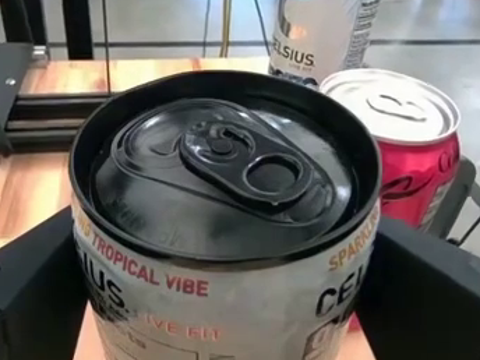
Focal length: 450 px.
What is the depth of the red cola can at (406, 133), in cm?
19.3
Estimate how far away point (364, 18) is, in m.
0.248
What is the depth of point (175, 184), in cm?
8.2
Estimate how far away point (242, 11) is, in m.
3.055
